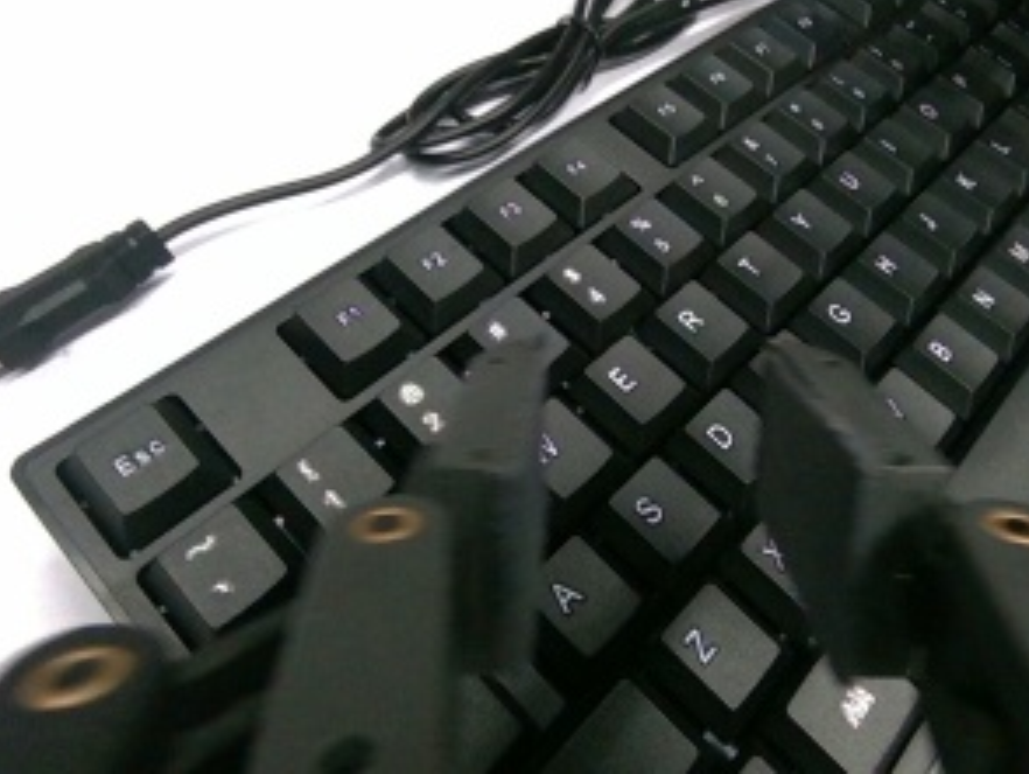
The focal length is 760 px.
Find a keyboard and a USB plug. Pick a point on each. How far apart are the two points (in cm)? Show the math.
Keyboard: at (925, 180), depth ≈ 17.9 cm
USB plug: at (61, 302), depth ≈ 13.8 cm
Gap across the image ≈ 17.9 cm
Depth gap = 17.9 − 13.8 = 4.1 cm
Straight-line distance = √(gap across the image² + depth gap²) = √(17.9² + 4.1²) = 18.4 cm
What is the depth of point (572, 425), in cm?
12.6
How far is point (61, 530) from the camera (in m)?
0.109
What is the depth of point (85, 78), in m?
0.183
